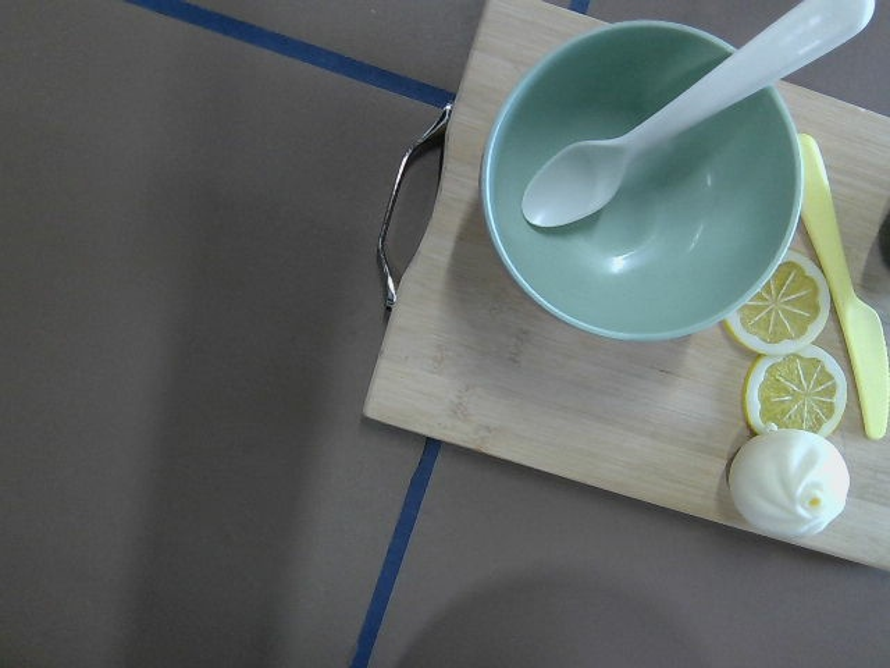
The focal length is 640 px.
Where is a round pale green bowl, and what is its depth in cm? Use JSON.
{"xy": [697, 228], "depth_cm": 31.7}
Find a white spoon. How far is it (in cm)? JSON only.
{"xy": [579, 180], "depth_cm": 31.1}
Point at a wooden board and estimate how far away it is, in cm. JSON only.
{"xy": [480, 372], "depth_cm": 35.2}
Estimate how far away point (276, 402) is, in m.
0.36
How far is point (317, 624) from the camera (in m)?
0.37
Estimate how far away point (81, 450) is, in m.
0.36
